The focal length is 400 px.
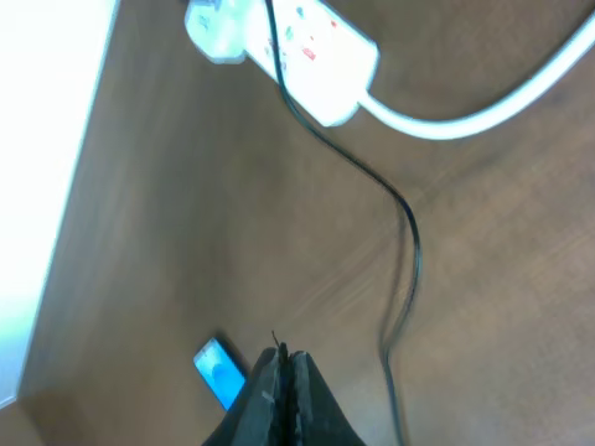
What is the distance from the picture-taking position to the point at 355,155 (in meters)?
0.337

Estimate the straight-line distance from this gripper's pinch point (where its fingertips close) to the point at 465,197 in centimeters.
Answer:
24.2

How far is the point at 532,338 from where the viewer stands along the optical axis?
0.960ft

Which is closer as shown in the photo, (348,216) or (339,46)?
(339,46)

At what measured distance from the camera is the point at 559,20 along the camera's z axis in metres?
0.242

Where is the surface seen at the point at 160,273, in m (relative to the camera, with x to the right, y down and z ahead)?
(-0.183, 0.067, 0.536)

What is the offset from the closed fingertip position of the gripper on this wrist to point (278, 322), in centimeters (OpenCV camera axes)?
(-1.9, 7.2, 33.8)

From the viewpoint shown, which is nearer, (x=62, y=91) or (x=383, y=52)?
(x=383, y=52)

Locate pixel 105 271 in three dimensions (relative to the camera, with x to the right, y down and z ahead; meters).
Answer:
(-0.297, 0.076, 0.617)

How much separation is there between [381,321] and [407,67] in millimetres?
212

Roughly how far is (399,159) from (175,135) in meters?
0.264

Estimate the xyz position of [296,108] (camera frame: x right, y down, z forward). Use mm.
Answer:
(-1, -102, 358)

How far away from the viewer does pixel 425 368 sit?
0.346m

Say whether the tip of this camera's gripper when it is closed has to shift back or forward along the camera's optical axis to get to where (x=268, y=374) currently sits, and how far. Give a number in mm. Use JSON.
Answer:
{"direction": "back", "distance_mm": 17}

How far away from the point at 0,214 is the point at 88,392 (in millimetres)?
392

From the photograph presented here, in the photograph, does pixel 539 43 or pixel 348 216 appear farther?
pixel 348 216

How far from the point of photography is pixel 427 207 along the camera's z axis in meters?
0.313

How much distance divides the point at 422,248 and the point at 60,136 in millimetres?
494

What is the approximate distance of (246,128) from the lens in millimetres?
395

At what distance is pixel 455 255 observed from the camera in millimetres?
310

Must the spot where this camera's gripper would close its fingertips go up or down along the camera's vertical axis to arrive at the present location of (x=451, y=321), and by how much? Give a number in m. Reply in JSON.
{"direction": "down", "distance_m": 0.044}

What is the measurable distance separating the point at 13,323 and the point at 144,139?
0.571 meters

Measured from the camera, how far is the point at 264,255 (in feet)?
1.379

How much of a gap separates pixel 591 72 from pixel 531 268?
0.129 meters

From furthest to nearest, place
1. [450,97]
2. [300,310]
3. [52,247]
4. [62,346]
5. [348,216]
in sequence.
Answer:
1. [62,346]
2. [52,247]
3. [300,310]
4. [348,216]
5. [450,97]

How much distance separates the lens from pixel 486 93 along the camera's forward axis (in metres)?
0.272

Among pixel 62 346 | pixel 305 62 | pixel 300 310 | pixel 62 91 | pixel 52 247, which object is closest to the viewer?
pixel 305 62
